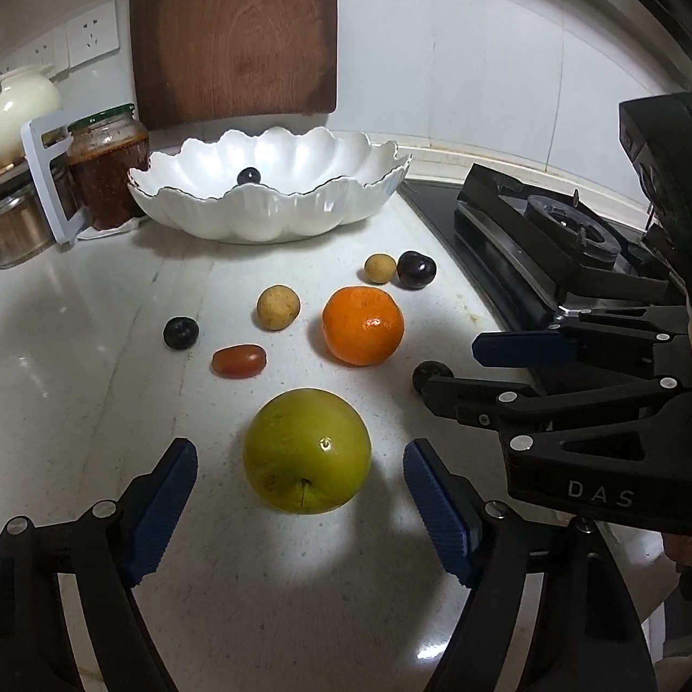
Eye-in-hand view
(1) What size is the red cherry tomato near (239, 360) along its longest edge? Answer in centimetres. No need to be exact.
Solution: approximately 3 centimetres
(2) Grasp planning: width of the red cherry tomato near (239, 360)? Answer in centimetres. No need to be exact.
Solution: approximately 2 centimetres
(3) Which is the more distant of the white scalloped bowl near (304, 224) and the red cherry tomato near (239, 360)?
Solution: the white scalloped bowl
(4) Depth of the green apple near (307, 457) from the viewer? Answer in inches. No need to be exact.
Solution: approximately 4 inches
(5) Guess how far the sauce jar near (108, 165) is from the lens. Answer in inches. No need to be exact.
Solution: approximately 11 inches
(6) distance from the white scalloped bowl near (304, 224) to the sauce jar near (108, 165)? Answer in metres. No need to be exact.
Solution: approximately 0.23 metres
